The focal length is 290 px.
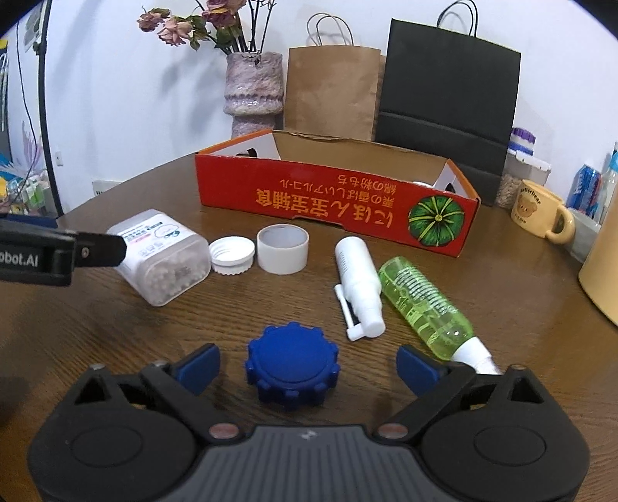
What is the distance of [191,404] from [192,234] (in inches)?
6.63

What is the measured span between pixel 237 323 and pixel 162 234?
0.305 feet

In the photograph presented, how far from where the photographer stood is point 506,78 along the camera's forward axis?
325 mm

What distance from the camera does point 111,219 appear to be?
0.318 m

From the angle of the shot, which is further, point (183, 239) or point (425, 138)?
point (425, 138)

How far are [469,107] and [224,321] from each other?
1.715 feet

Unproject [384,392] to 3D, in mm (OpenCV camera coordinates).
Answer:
(44, 67, 157)

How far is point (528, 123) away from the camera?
43.0 centimetres

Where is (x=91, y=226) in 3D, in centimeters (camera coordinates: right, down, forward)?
(-29.9, -7.2, 30.3)

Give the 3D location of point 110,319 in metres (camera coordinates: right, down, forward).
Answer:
(-0.155, 0.032, 0.182)

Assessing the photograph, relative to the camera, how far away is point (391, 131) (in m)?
0.469

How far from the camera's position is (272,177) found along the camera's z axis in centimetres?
29.9

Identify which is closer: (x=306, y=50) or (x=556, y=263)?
(x=556, y=263)

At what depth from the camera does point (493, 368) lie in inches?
5.57

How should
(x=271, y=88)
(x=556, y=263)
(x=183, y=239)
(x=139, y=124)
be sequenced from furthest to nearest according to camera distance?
(x=139, y=124) > (x=271, y=88) > (x=556, y=263) > (x=183, y=239)

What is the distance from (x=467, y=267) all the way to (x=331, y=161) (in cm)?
32.1

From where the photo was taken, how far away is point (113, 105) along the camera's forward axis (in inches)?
28.67

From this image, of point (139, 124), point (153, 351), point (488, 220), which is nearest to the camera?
point (153, 351)

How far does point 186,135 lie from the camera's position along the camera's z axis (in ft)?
2.401

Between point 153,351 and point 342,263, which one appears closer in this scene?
point 153,351

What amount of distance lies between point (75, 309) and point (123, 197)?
0.902 feet

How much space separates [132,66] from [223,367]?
105.0 cm

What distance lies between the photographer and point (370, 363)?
0.174 meters
